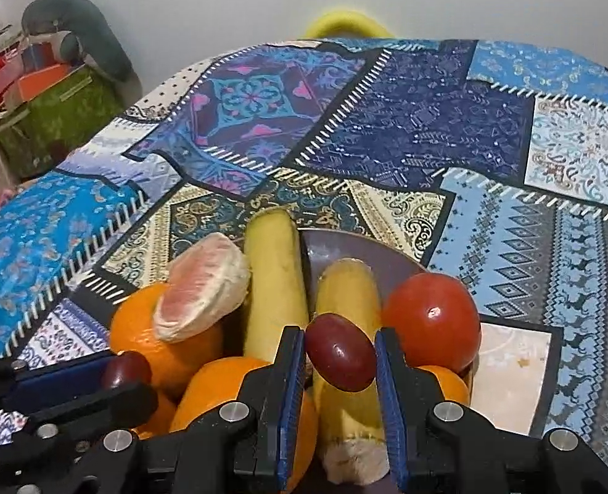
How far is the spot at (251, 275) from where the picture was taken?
0.207 m

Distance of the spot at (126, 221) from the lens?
0.315 m

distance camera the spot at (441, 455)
0.067 m

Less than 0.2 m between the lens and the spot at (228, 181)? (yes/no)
No

